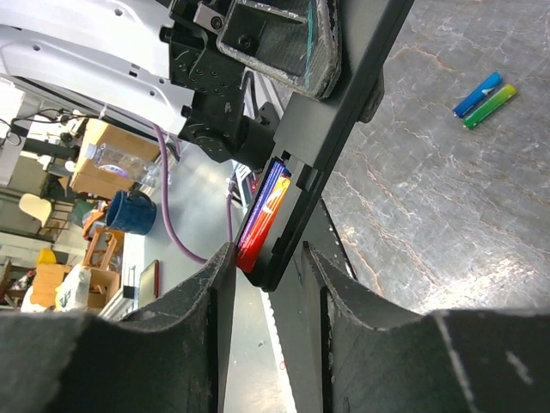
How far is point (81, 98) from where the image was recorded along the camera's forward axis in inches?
26.30

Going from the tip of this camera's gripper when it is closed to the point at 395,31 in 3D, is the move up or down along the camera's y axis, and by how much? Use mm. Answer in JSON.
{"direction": "up", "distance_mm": 74}

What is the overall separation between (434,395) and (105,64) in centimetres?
38.8

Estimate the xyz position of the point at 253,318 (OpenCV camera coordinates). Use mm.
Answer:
(-24, 139, 419)

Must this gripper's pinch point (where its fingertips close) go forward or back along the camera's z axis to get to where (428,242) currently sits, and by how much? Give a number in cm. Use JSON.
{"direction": "forward", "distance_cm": 13.8}

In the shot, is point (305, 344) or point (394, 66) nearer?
point (305, 344)

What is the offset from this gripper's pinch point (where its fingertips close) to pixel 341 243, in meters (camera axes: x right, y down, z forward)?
(0.074, 0.020, 0.208)

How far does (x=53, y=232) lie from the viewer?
5016 millimetres

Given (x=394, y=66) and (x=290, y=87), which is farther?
(x=394, y=66)

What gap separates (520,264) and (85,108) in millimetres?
765

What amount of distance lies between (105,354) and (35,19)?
331 mm

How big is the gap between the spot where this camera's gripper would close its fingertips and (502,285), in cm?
19.1

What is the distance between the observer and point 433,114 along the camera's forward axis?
32.1cm

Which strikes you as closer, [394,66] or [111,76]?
[111,76]

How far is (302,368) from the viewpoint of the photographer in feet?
1.119

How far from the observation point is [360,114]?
0.383ft

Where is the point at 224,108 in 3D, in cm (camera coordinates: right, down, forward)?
(-5.6, -11.2, 38.5)

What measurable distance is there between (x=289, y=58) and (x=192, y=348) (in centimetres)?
10.8

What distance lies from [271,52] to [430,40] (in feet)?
0.929

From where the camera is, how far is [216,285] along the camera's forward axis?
0.100 m

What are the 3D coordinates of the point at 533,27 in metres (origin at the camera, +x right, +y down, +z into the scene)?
(0.215, -0.149, 0.276)

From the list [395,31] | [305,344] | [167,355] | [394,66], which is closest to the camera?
[167,355]

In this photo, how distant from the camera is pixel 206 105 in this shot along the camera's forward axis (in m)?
0.377

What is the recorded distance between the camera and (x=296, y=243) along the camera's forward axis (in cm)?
12.9

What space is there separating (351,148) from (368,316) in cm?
33.7

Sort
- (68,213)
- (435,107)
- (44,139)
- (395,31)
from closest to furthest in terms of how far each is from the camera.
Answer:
(395,31) → (435,107) → (44,139) → (68,213)

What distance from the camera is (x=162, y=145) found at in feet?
1.348
